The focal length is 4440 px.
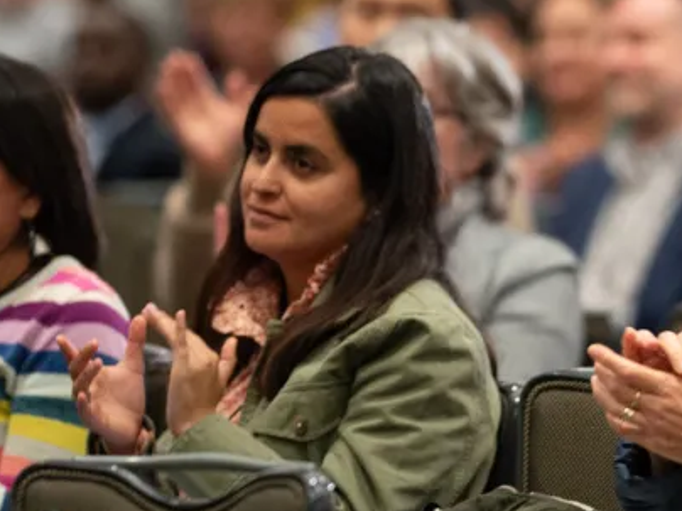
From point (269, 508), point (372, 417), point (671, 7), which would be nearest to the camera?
point (269, 508)

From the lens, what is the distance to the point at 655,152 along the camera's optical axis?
39.2 ft

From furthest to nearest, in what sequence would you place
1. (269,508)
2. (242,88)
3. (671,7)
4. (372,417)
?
(671,7) > (242,88) > (372,417) > (269,508)

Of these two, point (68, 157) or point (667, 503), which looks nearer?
point (667, 503)

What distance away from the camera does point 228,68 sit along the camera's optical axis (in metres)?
17.4

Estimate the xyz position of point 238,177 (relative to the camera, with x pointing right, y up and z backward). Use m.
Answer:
(-0.16, 0.12, -7.14)

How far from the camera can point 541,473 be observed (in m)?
6.50

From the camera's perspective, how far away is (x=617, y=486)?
18.4 feet

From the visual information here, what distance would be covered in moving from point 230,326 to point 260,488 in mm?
1656

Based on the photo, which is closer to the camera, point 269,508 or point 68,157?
point 269,508

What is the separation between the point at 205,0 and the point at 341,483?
1341 cm

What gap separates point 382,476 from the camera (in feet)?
20.3

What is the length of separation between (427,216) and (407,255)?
146 mm

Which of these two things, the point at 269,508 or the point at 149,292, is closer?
the point at 269,508

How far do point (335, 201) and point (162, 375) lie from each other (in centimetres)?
62

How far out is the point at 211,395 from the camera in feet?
21.0

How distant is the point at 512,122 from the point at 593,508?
8.92 feet

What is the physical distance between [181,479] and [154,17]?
18.7 meters

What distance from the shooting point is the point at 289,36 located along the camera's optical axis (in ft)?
52.9

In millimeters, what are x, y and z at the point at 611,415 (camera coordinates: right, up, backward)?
(321, -190, -5250)

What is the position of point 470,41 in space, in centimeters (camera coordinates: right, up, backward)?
(26, 43, -899)

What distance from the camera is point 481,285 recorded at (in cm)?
845

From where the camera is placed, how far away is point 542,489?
6504 millimetres
